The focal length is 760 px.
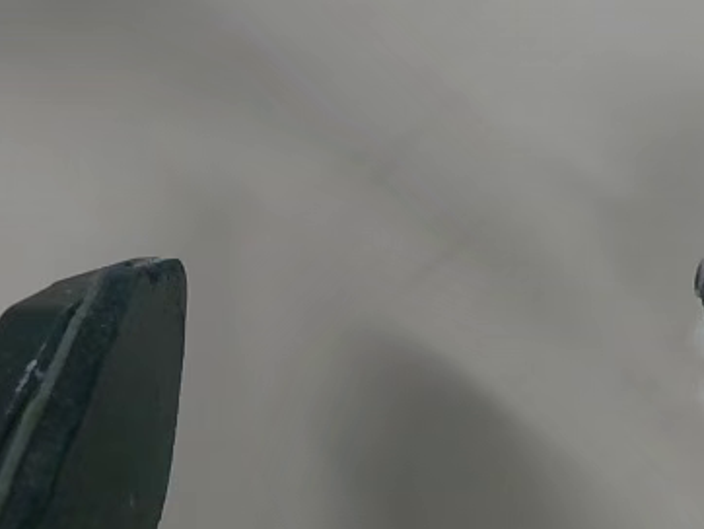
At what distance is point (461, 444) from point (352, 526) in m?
0.021

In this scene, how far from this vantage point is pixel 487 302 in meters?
0.133

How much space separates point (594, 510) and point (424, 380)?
0.104 ft

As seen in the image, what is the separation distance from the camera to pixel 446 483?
0.115m

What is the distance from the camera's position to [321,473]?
114mm

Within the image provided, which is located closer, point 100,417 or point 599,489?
point 100,417

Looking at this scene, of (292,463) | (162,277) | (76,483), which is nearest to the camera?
(76,483)

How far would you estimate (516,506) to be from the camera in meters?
0.113

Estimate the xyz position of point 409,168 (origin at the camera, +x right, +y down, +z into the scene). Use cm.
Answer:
(1.1, -1.9, 15.0)

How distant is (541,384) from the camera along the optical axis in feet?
0.408

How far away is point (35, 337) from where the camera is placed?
6.9cm

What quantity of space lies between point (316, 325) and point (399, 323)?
1.4cm

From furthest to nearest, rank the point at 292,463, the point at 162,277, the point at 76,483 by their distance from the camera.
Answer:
1. the point at 292,463
2. the point at 162,277
3. the point at 76,483

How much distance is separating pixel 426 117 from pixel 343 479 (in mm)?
77

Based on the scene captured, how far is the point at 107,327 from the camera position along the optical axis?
7.3cm

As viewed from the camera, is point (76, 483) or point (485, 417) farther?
point (485, 417)

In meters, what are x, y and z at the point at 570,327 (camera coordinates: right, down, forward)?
(0.037, 0.011, 0.129)

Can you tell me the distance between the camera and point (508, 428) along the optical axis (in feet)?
0.395

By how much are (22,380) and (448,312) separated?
81 mm

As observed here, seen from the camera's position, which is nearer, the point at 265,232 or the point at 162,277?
the point at 162,277

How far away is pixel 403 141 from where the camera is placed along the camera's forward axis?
6.04 inches

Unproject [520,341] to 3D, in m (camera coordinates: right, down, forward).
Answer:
(0.028, 0.013, 0.129)

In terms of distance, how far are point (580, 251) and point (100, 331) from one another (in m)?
0.093
